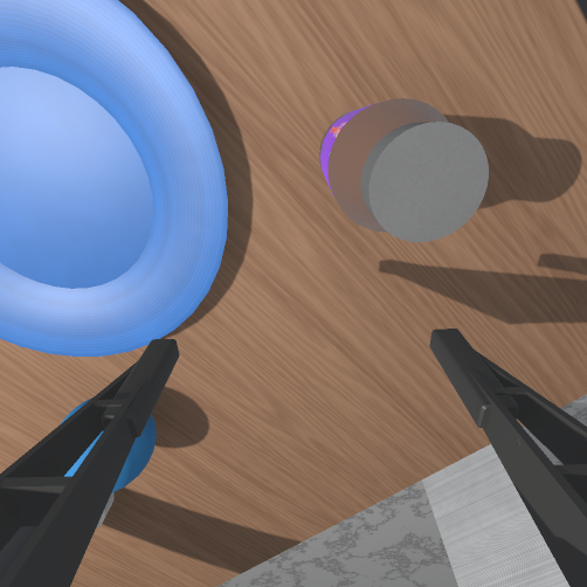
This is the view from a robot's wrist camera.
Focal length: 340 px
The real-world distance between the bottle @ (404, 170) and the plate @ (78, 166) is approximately 18.8 centimetres.
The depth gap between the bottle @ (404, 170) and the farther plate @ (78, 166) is 10.5 centimetres.
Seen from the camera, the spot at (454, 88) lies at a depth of 17.2 centimetres.
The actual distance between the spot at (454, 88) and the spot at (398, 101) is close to 9.5 centimetres.
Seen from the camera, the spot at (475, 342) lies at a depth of 24.2 centimetres.
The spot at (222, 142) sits 18.6 centimetres from the camera.
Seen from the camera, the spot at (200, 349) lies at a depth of 25.0 centimetres.
